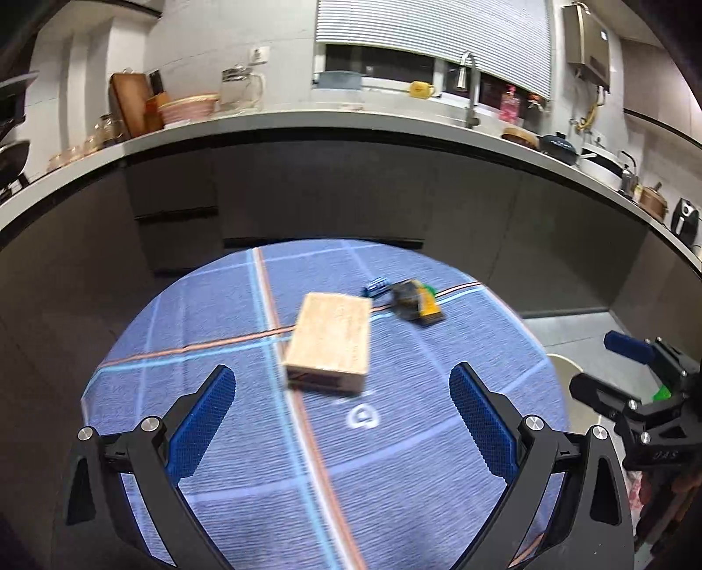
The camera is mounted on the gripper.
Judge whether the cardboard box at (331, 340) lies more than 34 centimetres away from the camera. no
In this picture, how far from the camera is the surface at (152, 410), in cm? 19.6 centimetres
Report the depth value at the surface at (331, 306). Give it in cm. 28.8 centimetres
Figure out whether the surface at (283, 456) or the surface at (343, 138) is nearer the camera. the surface at (283, 456)
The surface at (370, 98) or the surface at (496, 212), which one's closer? the surface at (496, 212)
